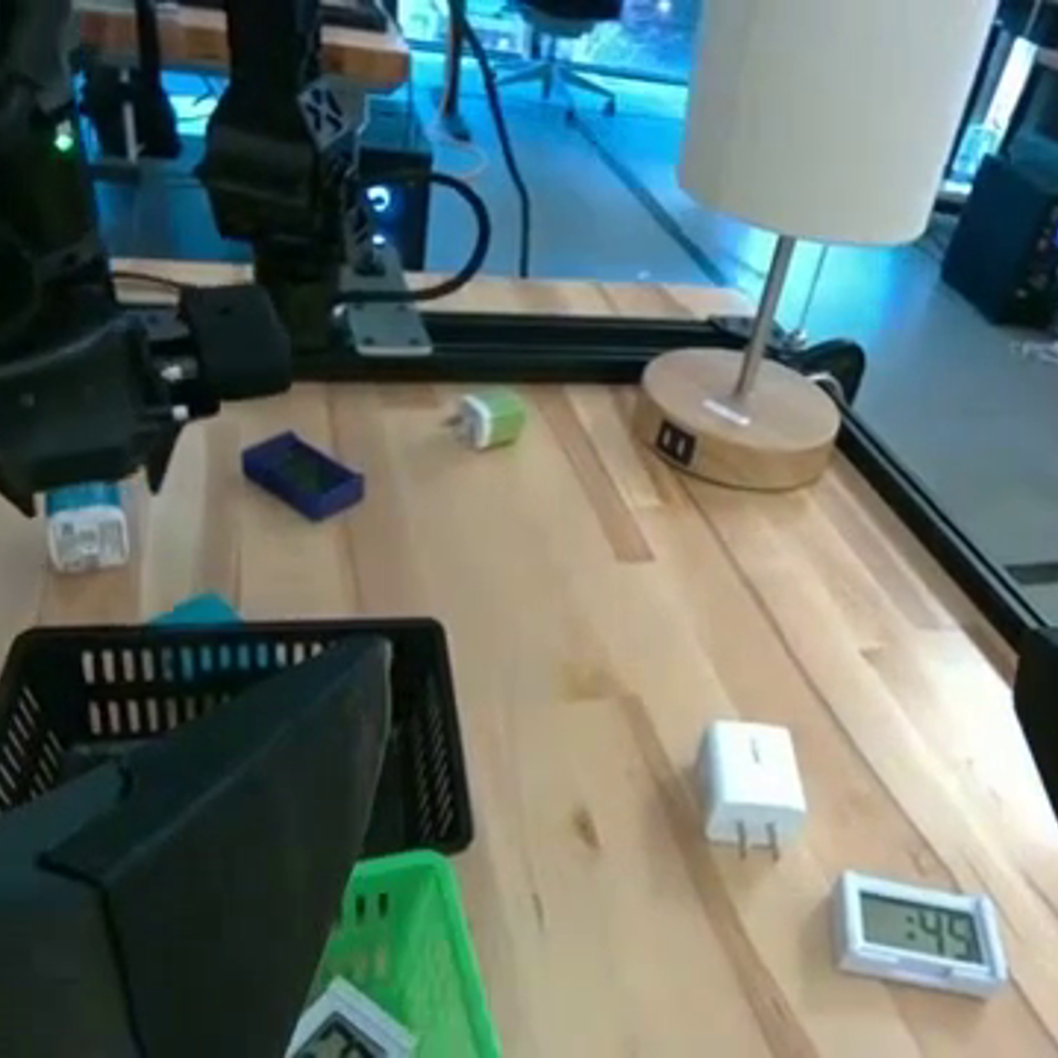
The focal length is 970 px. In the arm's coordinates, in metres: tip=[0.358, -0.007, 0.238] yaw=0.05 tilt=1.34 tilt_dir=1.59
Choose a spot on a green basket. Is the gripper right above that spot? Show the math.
Green basket: pixel (398, 950)
Going straight down, the gripper lands: below the image
Gap right in the image ≈ -0.059 m
Gap up in the image ≈ 0.102 m
Image right, in the arm's axes = (cos(yaw), sin(yaw)) = (cos(0.05), sin(0.05)) = (0.999, 0.050)
Image up, in the arm's axes = (-sin(yaw), cos(yaw)) = (-0.050, 0.999)
Move = gap right · image right + gap up · image up = -0.059 · (0.999, 0.050) + 0.102 · (-0.050, 0.999) = (-0.064, 0.099) m
Goal = tip + move = (0.358, -0.007) + (-0.064, 0.099) = (0.294, 0.092) m
Length of the move = √((-0.064)² + 0.099²) = 0.118 m
Lined up (within 0.02 m)? 0.118 ≥ 0.02, so no
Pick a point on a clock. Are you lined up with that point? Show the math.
Clock: pixel (915, 936)
Going straight down, the gripper lands: below the image
Gap right in the image ≈ 0.129 m
Gap up in the image ≈ 0.135 m
Image right, in the arm's axes = (cos(yaw), sin(yaw)) = (cos(0.05), sin(0.05)) = (0.999, 0.050)
Image up, in the arm's axes = (-sin(yaw), cos(yaw)) = (-0.050, 0.999)
Move = gap right · image right + gap up · image up = 0.129 · (0.999, 0.050) + 0.135 · (-0.050, 0.999) = (0.122, 0.141) m
Goal = tip + move = (0.358, -0.007) + (0.122, 0.141) = (0.480, 0.134) m
Length of the move = √(0.122² + 0.141²) = 0.186 m
Lined up (within 0.02 m)? 0.186 ≥ 0.02, so no
